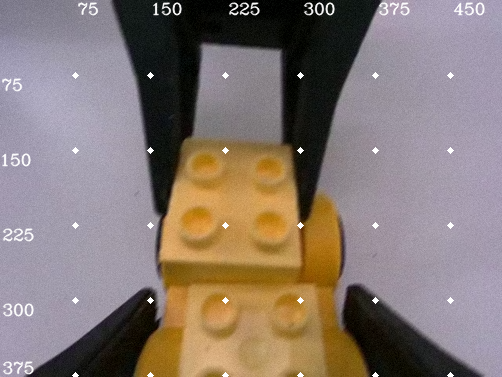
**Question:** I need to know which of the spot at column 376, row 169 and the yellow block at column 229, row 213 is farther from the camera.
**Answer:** The spot at column 376, row 169 is the farther one.

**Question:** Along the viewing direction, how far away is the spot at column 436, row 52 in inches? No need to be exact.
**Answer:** The camera is 9 inches from the spot at column 436, row 52.

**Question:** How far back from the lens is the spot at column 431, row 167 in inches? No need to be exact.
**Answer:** Its depth is about 6 inches.

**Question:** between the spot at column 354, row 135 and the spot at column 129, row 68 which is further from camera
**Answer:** That's the spot at column 129, row 68.

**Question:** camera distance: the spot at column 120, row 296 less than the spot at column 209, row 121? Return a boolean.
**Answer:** True

